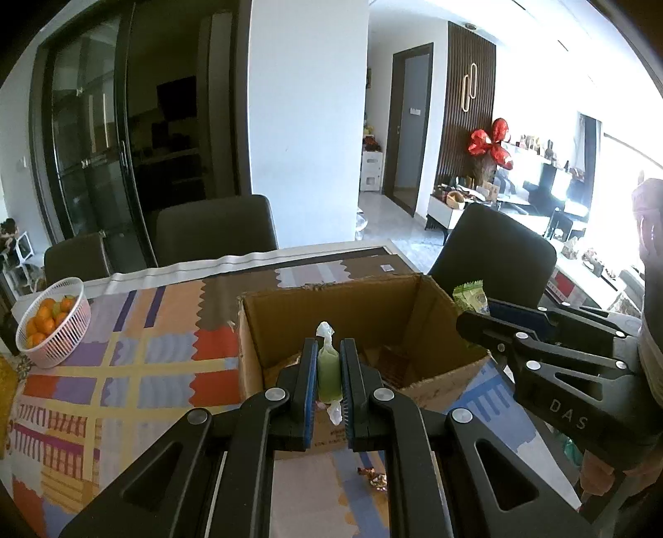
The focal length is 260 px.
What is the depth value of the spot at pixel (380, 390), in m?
around 0.077 m
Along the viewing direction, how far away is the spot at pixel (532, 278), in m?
around 0.551 m
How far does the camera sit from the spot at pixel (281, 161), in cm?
around 119.4 cm
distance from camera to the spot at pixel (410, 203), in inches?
around 121.9 in
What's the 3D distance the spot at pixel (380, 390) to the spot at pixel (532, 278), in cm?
around 73.7 cm
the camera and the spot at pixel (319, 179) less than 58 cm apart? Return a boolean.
false
